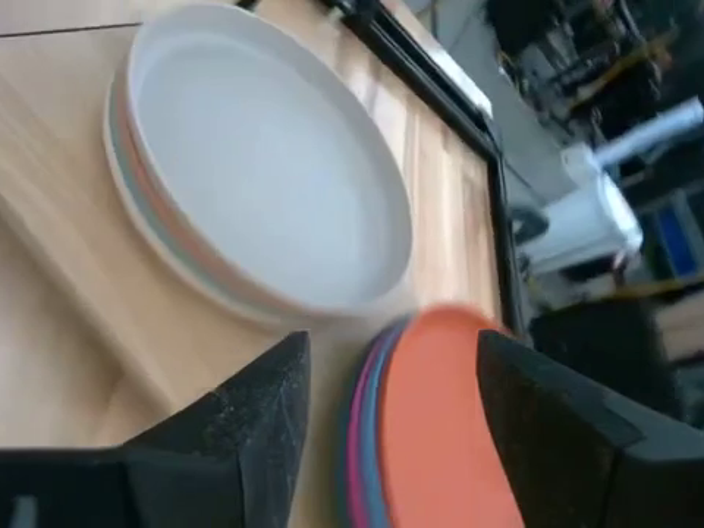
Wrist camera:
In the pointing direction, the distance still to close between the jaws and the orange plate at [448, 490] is 11 centimeters.
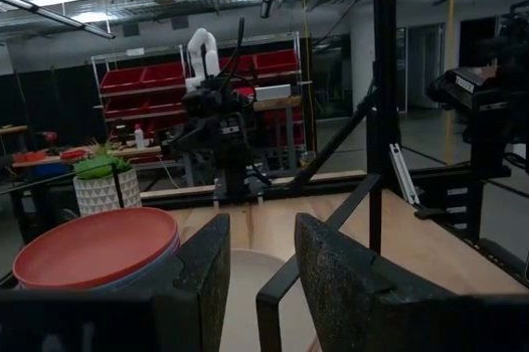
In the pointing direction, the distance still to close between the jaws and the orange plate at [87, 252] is 28 centimeters.
